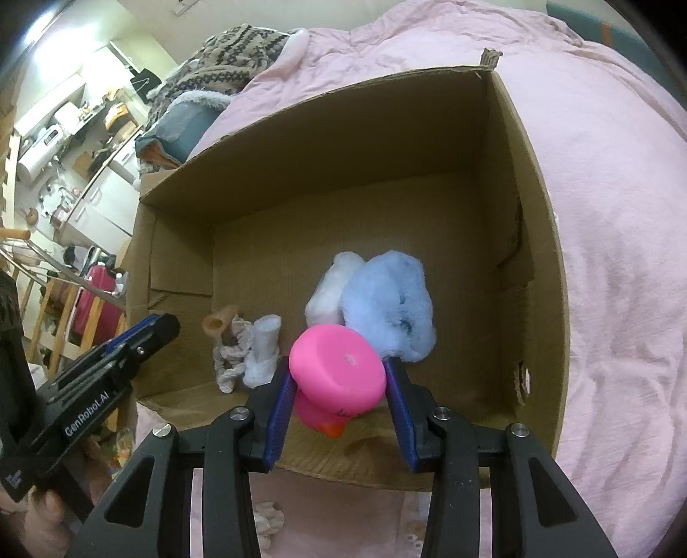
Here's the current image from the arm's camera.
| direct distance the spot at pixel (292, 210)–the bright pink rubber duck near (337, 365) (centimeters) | 17.1 |
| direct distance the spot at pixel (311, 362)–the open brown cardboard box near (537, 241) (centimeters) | 10.2 |
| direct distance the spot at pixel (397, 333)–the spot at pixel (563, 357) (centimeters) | 9.2 |
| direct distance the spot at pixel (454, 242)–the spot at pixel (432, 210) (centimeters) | 3.0 |
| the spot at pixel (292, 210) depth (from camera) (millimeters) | 228 |
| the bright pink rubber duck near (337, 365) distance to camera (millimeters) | 102 |
